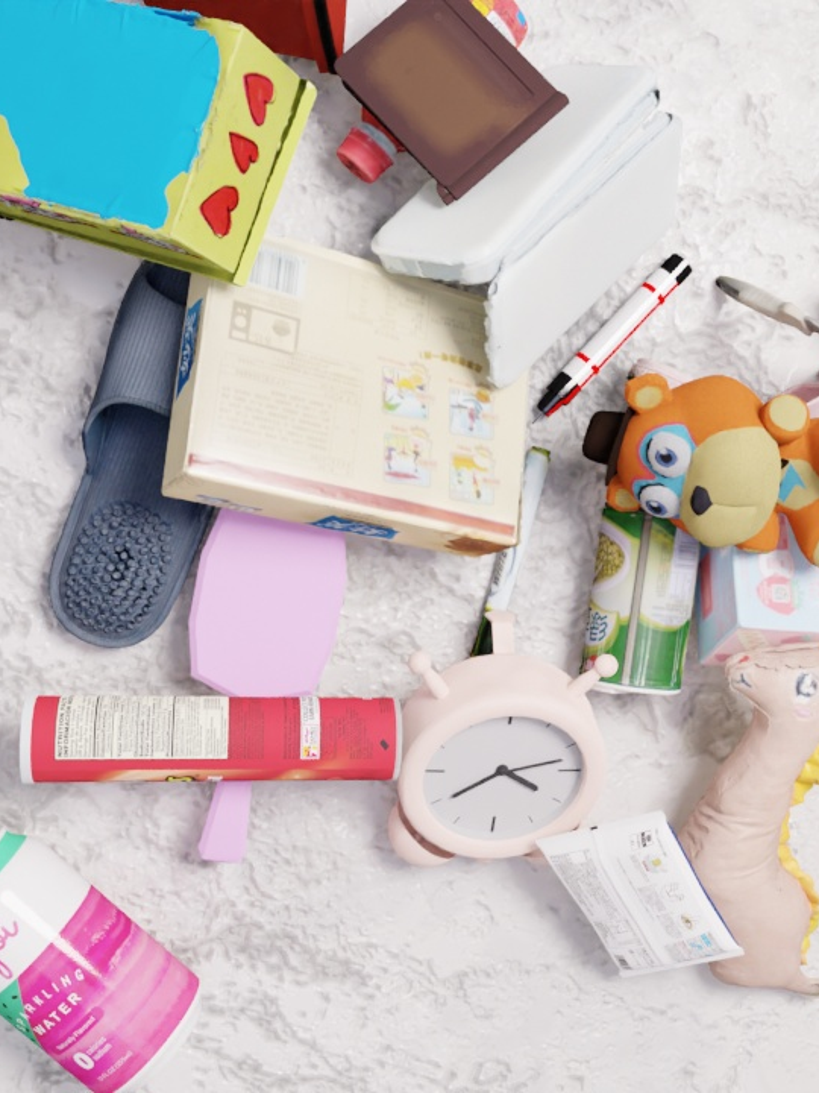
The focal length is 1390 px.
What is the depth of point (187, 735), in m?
0.797
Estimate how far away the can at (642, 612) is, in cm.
90.7
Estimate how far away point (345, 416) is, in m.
0.793
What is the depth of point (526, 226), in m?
0.793
